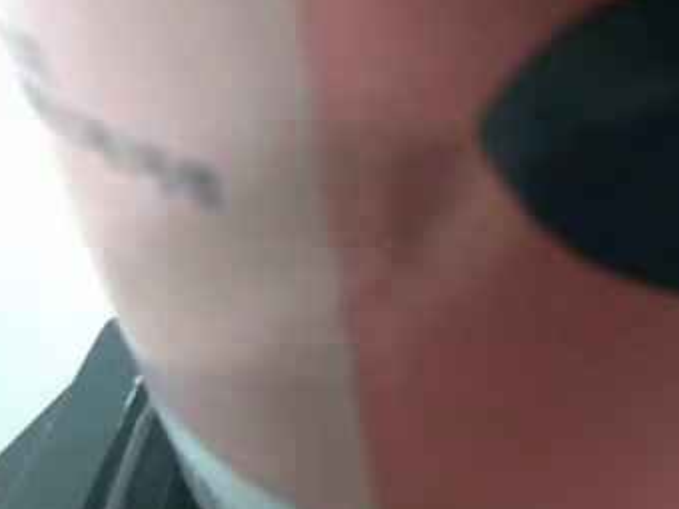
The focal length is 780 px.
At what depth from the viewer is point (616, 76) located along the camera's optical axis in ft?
0.120

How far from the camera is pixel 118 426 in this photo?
0.214ft

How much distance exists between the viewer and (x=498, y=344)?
43 mm

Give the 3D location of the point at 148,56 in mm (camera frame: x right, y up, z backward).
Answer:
(-10, 10, -41)

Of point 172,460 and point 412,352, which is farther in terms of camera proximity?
point 172,460

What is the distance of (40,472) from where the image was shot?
2.48 inches

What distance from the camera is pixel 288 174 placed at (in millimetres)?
41

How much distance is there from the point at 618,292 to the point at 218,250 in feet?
0.073

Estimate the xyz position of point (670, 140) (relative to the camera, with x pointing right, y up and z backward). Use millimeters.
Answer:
(17, 6, -38)

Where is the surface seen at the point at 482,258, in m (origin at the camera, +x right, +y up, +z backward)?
(0.008, 0.000, -0.041)

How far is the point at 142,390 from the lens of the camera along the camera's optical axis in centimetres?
6.9

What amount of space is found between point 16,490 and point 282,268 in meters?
0.032

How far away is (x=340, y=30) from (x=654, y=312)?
0.074 ft

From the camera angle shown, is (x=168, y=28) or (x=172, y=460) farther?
(x=172, y=460)

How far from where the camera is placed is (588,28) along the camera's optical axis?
0.036 meters

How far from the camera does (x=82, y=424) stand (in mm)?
66

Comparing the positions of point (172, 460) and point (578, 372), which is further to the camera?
point (172, 460)

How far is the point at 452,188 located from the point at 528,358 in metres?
0.011

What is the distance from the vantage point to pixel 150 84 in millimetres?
41
